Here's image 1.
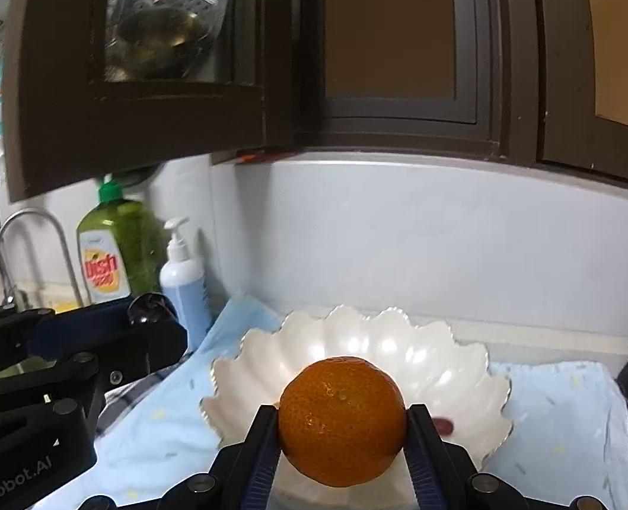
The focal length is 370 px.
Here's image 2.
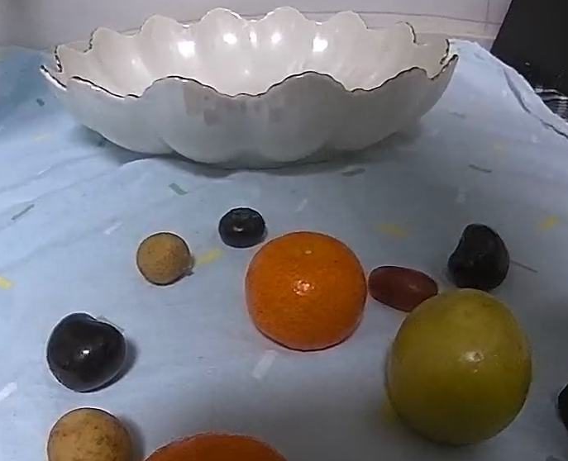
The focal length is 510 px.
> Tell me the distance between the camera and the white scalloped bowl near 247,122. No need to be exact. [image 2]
26 cm
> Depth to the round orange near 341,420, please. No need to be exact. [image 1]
10 cm
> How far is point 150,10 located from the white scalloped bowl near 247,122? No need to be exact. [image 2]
28 cm
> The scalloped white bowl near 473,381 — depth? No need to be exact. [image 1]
33 cm
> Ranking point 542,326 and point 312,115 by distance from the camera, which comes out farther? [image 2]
point 312,115
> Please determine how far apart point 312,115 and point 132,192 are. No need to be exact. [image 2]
11 cm
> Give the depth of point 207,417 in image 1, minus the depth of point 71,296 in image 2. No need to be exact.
7 cm
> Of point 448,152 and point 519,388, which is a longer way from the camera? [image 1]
point 448,152
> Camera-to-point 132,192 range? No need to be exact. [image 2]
28 cm
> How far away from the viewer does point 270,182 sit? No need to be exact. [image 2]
29 cm
